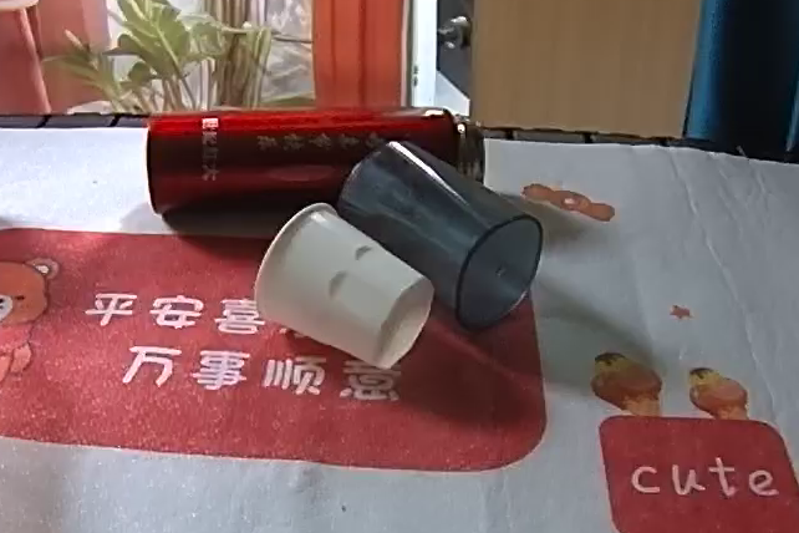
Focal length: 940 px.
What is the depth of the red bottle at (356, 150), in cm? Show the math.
True size: about 19.7 cm
Endpoints: (148, 164), (483, 143)
Size in pixels = sqrt((483 - 148)^2 + (164 - 143)^2) = 336 px
Depth = focal length * true size / size in pixels = 940 * 19.7 / 336 = 55.1 cm
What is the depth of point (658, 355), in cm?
45.3
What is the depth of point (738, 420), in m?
0.412
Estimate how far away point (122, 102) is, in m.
1.175
